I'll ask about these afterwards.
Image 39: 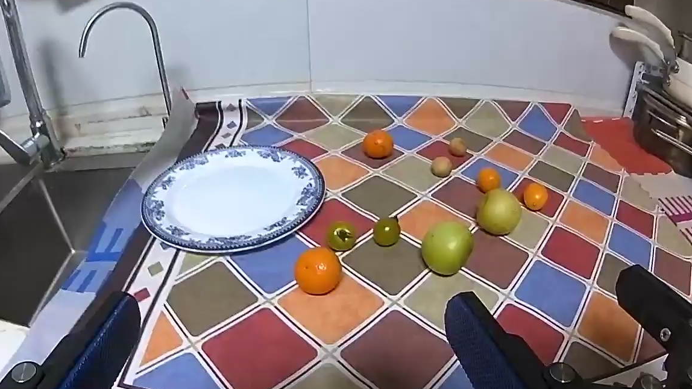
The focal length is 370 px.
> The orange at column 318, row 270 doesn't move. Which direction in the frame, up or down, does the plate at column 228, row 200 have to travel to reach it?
Down.
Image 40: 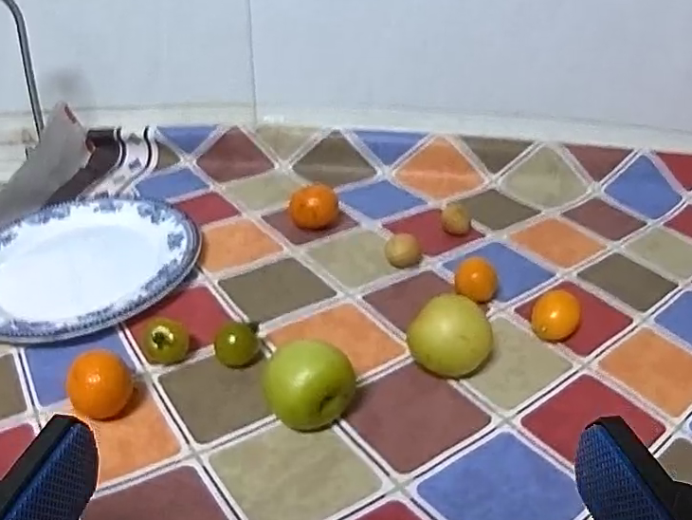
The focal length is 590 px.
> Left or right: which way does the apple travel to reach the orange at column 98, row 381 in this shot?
Left.
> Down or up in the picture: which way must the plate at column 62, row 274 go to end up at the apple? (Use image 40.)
Down.
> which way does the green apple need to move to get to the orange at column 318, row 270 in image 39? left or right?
Left.
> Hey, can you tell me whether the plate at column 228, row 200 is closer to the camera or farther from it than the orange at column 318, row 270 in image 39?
Farther.
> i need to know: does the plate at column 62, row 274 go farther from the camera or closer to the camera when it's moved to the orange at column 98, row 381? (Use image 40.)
Closer.
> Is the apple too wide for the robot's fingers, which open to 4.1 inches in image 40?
No.
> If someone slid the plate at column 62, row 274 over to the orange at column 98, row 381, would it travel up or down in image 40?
Down.
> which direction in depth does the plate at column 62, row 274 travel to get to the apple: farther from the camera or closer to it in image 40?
Closer.
